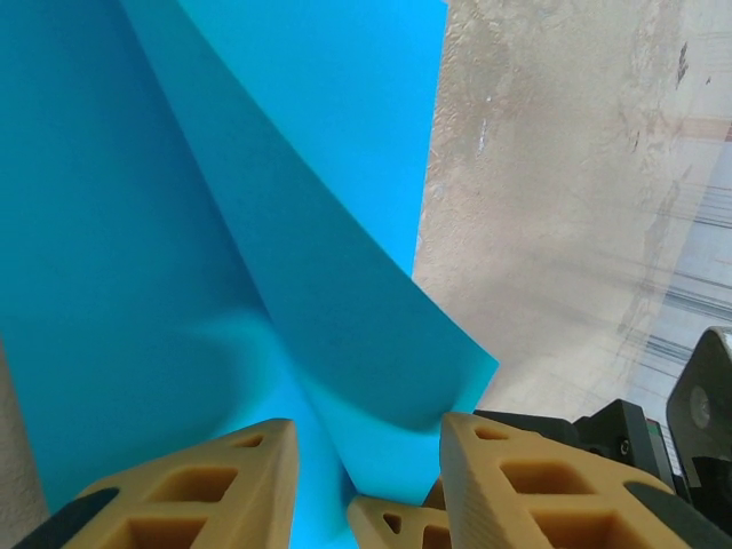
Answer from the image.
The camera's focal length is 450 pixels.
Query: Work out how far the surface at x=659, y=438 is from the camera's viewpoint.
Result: ~14.6 cm.
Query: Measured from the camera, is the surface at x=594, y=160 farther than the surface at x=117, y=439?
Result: Yes.
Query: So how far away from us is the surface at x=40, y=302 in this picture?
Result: ~6.8 cm.
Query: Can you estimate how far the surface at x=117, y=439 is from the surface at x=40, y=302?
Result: ~3.1 cm.
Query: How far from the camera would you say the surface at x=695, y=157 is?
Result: ~42.9 cm.
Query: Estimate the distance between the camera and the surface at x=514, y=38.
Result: ~13.9 cm.
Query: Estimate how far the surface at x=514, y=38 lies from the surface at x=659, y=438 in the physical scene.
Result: ~13.8 cm.
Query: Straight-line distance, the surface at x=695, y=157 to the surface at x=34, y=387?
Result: ~53.6 cm.
